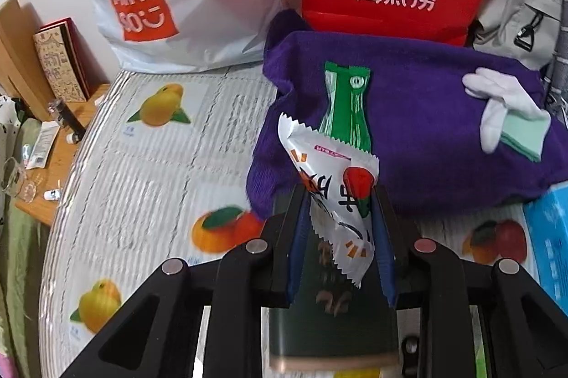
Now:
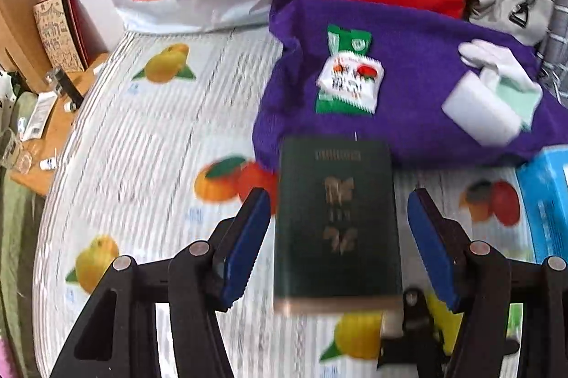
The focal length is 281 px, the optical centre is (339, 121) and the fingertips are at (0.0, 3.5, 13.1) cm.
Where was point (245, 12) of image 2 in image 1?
[238, 51]
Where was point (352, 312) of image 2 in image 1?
[347, 370]
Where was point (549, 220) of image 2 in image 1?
[556, 259]
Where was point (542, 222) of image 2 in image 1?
[549, 262]
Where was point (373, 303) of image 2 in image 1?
[368, 361]
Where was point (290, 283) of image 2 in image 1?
[284, 343]
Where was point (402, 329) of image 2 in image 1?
[402, 374]
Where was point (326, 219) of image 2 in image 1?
[319, 282]
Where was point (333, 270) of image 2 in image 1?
[327, 330]
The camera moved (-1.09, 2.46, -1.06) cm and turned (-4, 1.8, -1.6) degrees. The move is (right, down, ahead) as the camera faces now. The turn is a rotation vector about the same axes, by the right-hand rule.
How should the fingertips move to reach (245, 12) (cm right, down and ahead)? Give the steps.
Match in image 1: (238, 51)
Lens distortion: too large to triangulate
Depth by eye ~ 30.1 cm
Right of the camera ~ -11.1 cm
Down from the camera ~ -13.0 cm
From the fingertips = (right, down, depth) - fingertips = (-11.1, -13.0, 30.1) - (0.0, 3.5, 13.1) = (-11.1, -16.5, 17.0) cm
Between the fingers? no
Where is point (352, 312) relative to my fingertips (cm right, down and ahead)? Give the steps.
Match in image 1: (347, 370)
Lens distortion: too large to triangulate
Depth by eye ~ 13.7 cm
Right of the camera ~ 0.8 cm
Down from the camera ~ 11.2 cm
From the fingertips = (right, down, depth) - fingertips = (0.8, 11.2, 13.7) - (0.0, 3.5, 13.1) = (0.8, 7.7, 0.6) cm
Between the fingers? no
